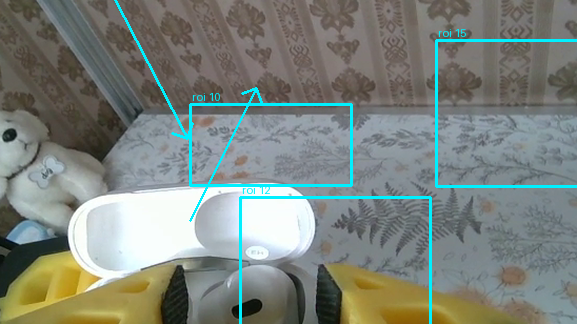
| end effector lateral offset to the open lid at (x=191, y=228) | Left 1.4 cm |
